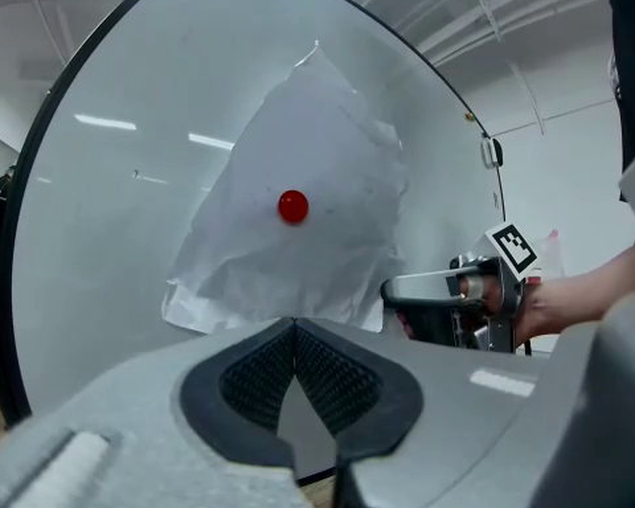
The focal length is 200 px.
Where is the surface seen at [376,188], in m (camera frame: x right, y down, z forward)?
(0.075, -0.080, 0.238)

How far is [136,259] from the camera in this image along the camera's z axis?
0.119m

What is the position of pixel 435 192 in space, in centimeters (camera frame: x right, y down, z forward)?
(21.6, -10.4, 32.6)

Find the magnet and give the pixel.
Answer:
[291,205]

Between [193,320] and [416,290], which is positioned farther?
[416,290]

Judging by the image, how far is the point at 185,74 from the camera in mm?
119

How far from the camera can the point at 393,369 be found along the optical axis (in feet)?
0.199

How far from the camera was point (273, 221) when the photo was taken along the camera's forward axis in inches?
6.76

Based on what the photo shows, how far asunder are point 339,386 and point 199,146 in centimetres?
19.2

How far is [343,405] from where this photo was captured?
7.6 centimetres

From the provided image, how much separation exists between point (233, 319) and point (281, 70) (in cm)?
26.5

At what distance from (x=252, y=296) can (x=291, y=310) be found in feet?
0.124

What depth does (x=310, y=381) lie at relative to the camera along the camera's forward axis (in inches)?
4.00

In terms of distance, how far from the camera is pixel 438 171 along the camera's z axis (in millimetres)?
337

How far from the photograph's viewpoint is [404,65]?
1.015 feet

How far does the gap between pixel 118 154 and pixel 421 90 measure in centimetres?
54.2

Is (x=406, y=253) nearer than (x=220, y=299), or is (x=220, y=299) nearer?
(x=220, y=299)

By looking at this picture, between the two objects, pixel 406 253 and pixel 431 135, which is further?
pixel 431 135
